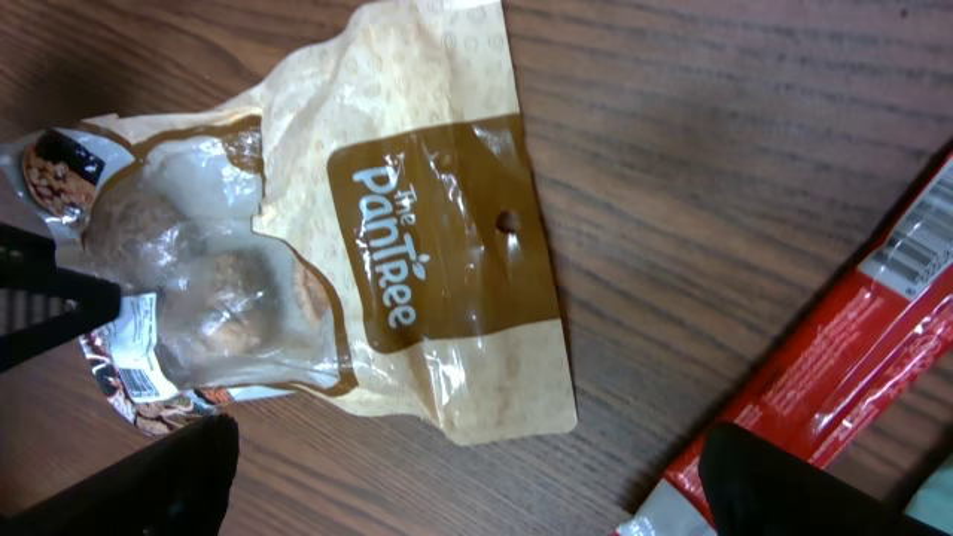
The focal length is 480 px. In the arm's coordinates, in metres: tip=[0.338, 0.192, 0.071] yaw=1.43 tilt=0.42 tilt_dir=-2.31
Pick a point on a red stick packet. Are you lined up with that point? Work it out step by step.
Red stick packet: at (871, 337)
Where the gripper would land: (549, 328)
Error right in the image ≈ 0.087 m
Error up in the image ≈ 0.010 m
Image right, in the arm's axes = (cos(yaw), sin(yaw)) = (cos(1.43), sin(1.43)) = (0.140, 0.990)
Image up, in the arm's axes = (-sin(yaw), cos(yaw)) = (-0.990, 0.140)
Move = error right × image right + error up × image up = 0.087 × (0.140, 0.990) + 0.010 × (-0.990, 0.140) = (0.002, 0.088) m
Target = tip + move = (0.338, 0.192) + (0.002, 0.088) = (0.340, 0.280) m
Length of the move = √(0.002² + 0.088²) = 0.088 m
Lined up (within 0.02 m)? 0.088 ≥ 0.02, so no
